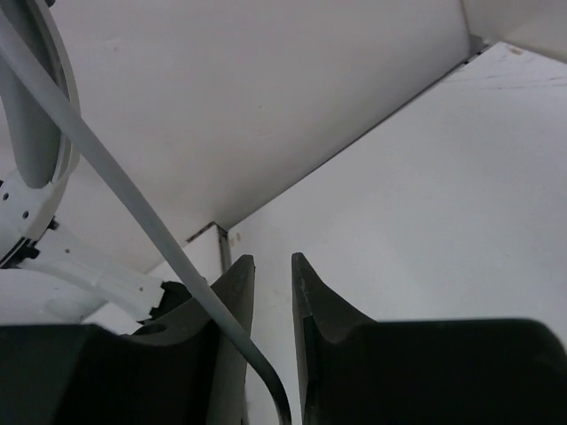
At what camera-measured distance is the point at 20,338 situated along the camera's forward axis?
0.109 feet

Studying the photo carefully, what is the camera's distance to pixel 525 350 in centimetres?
3.2

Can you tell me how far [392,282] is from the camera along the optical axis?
0.507 meters

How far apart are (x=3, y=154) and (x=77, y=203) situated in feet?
0.526

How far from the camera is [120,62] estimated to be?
0.628m

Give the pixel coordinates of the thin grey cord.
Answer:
(134, 189)

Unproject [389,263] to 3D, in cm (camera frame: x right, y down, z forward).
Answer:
(15.7, 7.3, 52.8)

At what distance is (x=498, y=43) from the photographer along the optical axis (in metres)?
0.669

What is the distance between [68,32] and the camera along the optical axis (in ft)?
1.907

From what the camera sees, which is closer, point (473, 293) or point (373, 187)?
point (473, 293)

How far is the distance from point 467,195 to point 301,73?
1.350 ft

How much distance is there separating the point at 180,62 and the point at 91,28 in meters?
0.150

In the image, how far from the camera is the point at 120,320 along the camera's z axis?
880mm

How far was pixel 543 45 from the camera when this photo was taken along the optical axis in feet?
1.905

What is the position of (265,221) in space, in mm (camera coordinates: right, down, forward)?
(-44, 15, 774)

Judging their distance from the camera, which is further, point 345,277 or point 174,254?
point 345,277

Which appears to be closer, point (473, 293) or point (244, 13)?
point (473, 293)

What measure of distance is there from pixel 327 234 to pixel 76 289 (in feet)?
2.459
